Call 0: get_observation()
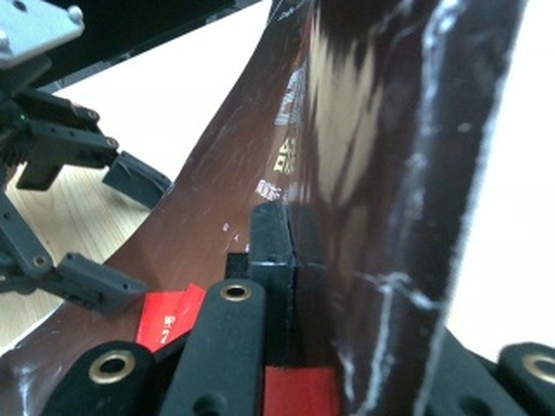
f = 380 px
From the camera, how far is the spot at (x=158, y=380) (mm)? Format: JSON {"answer_mm": 58}
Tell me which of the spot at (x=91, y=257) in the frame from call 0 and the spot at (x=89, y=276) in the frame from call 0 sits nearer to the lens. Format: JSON {"answer": "spot at (x=89, y=276) in the frame from call 0"}
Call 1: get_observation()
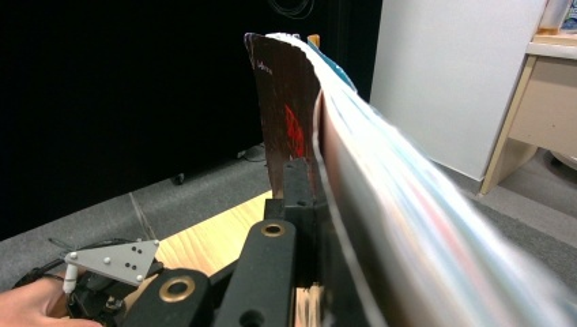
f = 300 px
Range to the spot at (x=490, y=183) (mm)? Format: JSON {"answer_mm": 1422}
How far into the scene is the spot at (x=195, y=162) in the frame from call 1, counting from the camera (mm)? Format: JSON {"answer_mm": 1575}
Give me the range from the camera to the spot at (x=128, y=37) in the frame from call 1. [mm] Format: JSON {"answer_mm": 1107}
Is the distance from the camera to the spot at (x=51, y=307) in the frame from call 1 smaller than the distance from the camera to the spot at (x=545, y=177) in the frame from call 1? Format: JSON {"answer": true}
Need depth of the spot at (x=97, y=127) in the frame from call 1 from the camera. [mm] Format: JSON {"answer_mm": 1205}
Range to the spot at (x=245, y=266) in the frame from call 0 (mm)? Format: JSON {"answer_mm": 94}
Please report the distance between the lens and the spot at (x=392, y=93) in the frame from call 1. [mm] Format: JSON {"answer_mm": 1651}
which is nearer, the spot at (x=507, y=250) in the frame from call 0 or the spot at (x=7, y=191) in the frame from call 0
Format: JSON {"answer": "spot at (x=507, y=250) in the frame from call 0"}
